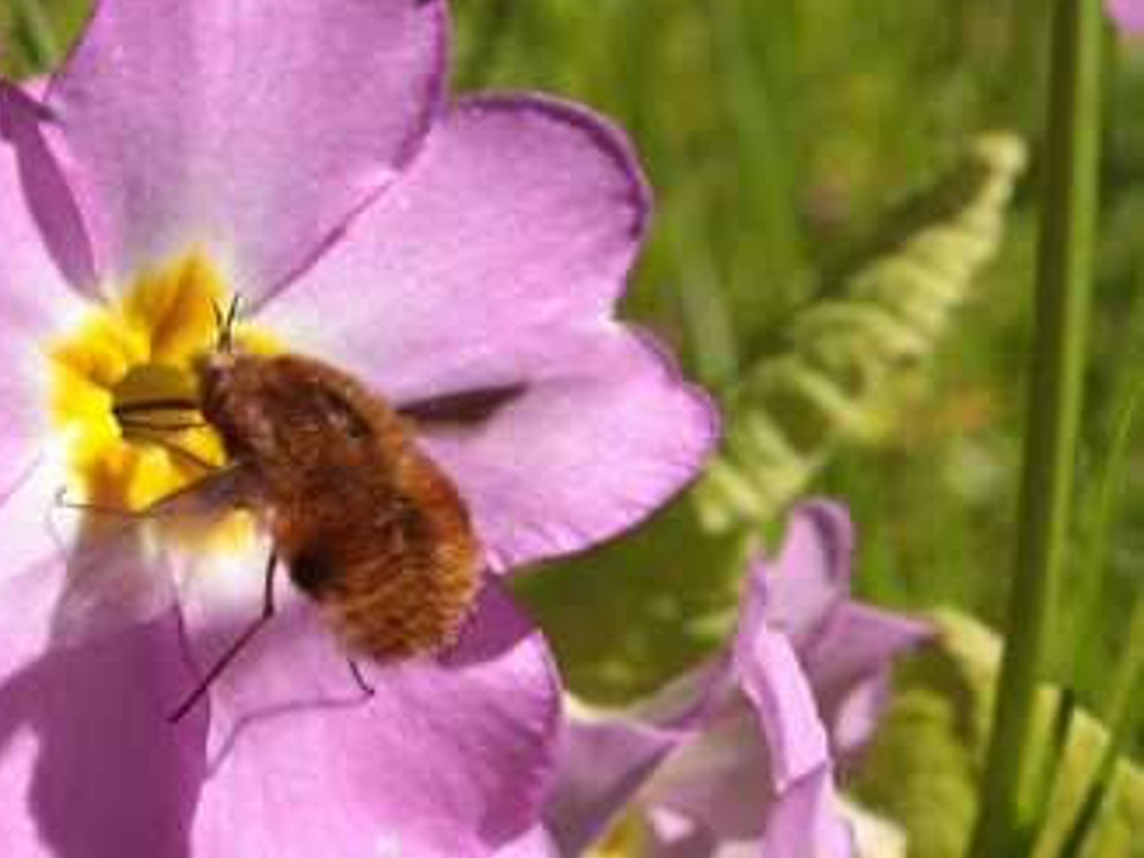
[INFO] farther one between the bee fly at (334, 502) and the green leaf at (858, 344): The green leaf.
